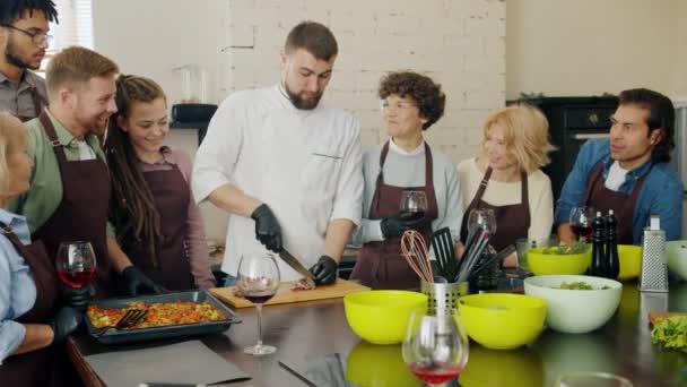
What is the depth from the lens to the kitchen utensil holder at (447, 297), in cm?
186.4
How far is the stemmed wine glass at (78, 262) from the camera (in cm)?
187.5
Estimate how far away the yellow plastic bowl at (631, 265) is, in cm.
245.1
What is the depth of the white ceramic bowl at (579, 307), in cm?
178.0
